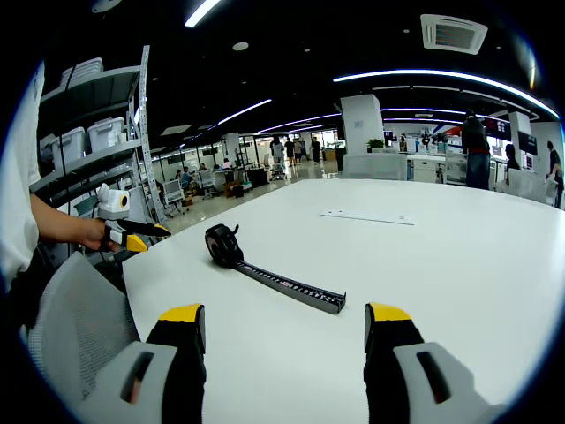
From the camera, how far is pixel (440, 194)?
[A] 125 cm [B] 59 cm [C] 267 cm [D] 571 cm
B

Pixel (236, 179) — depth?
[A] 498 cm [B] 149 cm [C] 272 cm
A

Distance of pixel (290, 141) from the lens?
[A] 2126 cm [B] 4398 cm [C] 497 cm [D] 1028 cm
C

What's the camera's distance to pixel (290, 189)?
[A] 293 cm [B] 61 cm [C] 103 cm [D] 174 cm
C

Determine whether pixel (434, 133) is positioned at a distance of less than 230 cm from the camera.
[A] Yes [B] No
B

Report the depth value at pixel (379, 107).
[A] 98 cm [B] 264 cm [C] 161 cm [D] 431 cm
D

How far off is pixel (147, 286) from whoever took this picture?
[A] 33 cm [B] 15 cm [C] 22 cm
A

